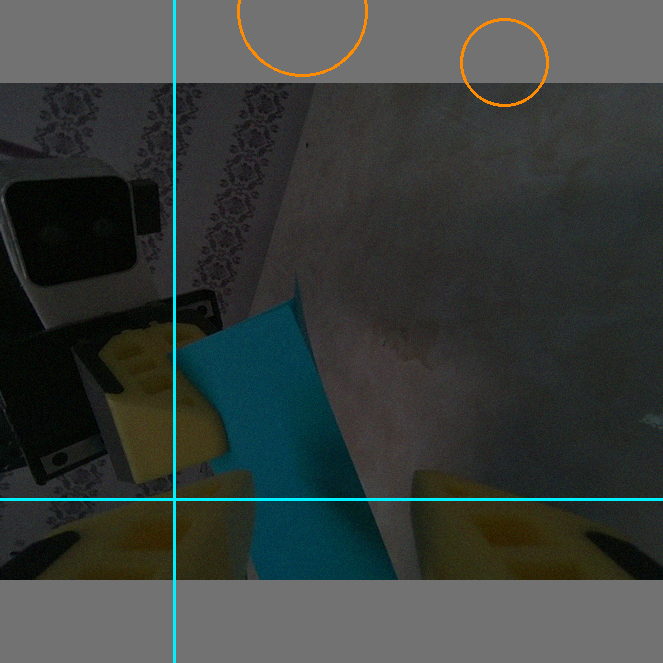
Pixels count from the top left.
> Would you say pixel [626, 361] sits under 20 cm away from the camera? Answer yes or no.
Yes.
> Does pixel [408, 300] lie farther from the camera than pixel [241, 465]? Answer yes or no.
Yes.
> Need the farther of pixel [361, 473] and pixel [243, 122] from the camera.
Pixel [243, 122].
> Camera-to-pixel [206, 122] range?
Roughly 64.4 cm.
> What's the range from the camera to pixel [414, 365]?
Roughly 22.7 cm.
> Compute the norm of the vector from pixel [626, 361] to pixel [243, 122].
Roughly 68.4 cm.
